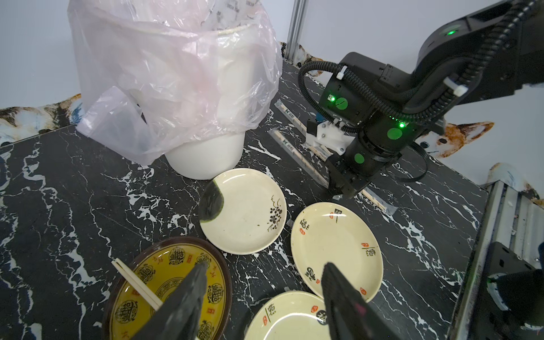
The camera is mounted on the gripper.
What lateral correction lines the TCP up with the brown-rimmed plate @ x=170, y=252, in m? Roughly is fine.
The arm's lateral step to align the jaws with the brown-rimmed plate @ x=170, y=252 is 0.14 m to the left.
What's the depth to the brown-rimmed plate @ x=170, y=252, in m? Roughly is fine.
Seen from the camera, the brown-rimmed plate @ x=170, y=252 lies at a depth of 0.28 m.
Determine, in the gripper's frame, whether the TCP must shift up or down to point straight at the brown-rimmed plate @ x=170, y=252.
In the tool frame, the vertical direction toward the brown-rimmed plate @ x=170, y=252 is down.
